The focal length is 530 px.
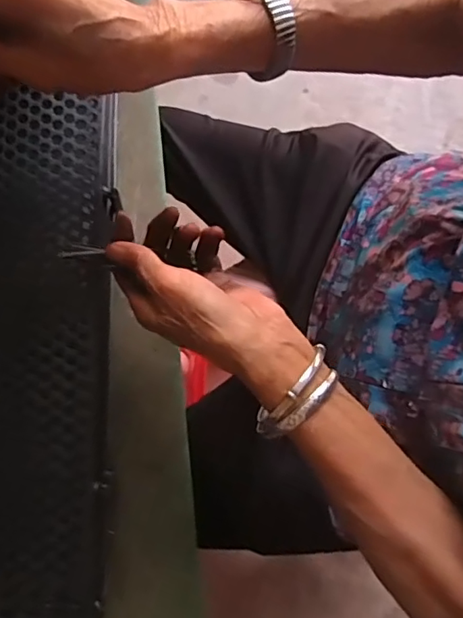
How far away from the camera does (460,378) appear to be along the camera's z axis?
33.6cm

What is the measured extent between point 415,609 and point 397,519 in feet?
0.181

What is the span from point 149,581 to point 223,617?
69.2 centimetres

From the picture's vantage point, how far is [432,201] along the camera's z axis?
17.77 inches

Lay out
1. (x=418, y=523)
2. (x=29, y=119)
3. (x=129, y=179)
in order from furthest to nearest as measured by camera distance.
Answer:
(x=129, y=179)
(x=29, y=119)
(x=418, y=523)

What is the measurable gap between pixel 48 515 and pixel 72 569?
0.129 ft

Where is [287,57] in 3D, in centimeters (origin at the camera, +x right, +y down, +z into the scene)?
(3.5, -16.6, 34.9)

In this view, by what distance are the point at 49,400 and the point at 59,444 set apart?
3.1 cm

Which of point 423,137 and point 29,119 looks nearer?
point 29,119

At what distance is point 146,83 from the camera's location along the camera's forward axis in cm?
30.6

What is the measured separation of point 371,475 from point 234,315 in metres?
0.121

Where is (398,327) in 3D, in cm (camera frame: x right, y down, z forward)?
(11.9, 1.2, 40.7)

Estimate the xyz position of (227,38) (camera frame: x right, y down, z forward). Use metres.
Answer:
(-0.004, -0.161, 0.309)

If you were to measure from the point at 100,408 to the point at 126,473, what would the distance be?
0.261 feet

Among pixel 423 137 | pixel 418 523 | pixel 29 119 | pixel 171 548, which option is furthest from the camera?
pixel 423 137

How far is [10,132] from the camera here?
1.245 ft

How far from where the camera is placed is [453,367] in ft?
1.130

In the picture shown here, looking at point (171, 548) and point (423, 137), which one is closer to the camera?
point (171, 548)

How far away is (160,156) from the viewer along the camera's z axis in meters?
0.474

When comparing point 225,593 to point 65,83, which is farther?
point 225,593

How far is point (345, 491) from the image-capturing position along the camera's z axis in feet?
1.060

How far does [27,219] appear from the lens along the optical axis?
38.4 cm

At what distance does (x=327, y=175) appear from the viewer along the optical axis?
0.586 meters
